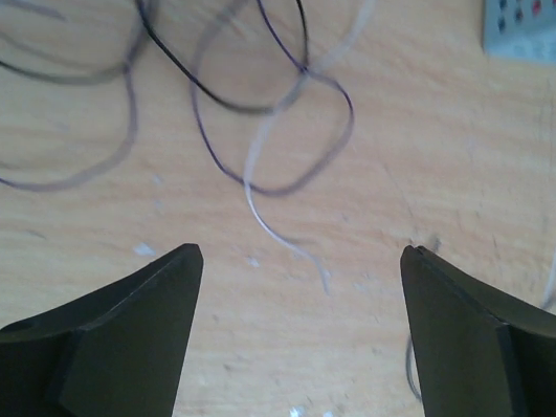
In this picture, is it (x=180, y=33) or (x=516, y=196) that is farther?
(x=516, y=196)

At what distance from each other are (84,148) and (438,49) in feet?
0.802

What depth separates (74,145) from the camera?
242 mm

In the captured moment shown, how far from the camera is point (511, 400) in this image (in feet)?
0.216

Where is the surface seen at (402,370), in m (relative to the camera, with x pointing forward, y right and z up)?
(0.298, 0.092, -0.120)

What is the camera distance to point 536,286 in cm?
31.9

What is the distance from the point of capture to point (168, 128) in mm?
252

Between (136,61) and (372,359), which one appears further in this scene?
(372,359)

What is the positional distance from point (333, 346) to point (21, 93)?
9.75 inches

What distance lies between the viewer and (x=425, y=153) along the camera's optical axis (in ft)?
0.952

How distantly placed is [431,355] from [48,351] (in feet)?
0.295

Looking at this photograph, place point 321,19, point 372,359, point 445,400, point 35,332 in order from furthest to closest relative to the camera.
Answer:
1. point 372,359
2. point 321,19
3. point 445,400
4. point 35,332

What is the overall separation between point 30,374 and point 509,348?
0.073 metres

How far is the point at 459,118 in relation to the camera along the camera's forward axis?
0.965 feet

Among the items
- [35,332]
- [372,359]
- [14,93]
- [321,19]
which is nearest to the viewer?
[35,332]

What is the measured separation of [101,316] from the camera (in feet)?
0.272

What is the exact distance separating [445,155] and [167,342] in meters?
0.249

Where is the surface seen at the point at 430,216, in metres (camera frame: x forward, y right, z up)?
(0.294, 0.112, -0.006)

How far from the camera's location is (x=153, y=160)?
251 mm

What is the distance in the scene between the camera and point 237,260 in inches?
10.48

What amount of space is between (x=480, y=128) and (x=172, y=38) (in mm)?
224

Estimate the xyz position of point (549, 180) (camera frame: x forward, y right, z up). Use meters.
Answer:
(0.315, 0.217, 0.022)

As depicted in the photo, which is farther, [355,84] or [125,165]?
[355,84]
